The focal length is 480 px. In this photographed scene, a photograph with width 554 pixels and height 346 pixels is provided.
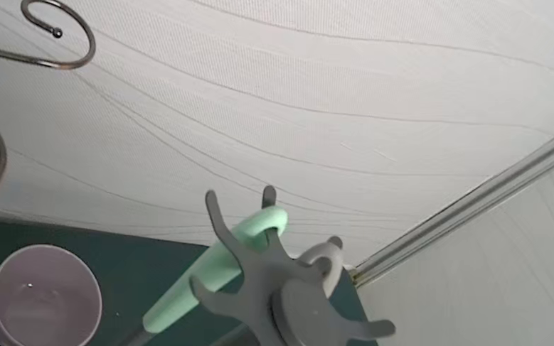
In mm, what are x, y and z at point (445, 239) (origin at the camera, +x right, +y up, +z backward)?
(296, -114, -917)

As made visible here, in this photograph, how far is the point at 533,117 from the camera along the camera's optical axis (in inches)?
29.26

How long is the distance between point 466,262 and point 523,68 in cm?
36.0

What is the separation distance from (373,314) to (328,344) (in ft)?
2.779

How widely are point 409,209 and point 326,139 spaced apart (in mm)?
303

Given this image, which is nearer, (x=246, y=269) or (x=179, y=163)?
(x=246, y=269)

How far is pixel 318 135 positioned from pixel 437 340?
18.93 inches

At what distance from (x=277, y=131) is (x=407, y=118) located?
0.176m

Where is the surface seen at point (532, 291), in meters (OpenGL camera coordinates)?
(0.390, -0.176, -0.809)

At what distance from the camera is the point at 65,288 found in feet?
1.607

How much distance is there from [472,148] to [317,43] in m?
0.370

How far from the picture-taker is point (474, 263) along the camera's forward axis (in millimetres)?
875

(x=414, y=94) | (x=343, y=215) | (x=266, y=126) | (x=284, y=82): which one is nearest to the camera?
(x=284, y=82)

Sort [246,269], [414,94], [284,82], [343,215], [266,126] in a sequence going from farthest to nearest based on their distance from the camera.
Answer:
[343,215]
[414,94]
[266,126]
[284,82]
[246,269]

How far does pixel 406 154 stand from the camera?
28.30 inches

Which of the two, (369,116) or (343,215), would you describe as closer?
(369,116)

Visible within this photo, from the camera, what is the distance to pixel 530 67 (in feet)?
2.115

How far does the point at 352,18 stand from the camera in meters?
0.486

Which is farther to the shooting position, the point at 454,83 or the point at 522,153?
the point at 522,153

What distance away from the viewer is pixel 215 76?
486 millimetres

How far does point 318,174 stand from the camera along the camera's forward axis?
0.690 meters

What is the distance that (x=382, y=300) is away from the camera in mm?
975

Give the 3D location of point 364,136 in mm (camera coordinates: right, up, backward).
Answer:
(109, 43, -653)
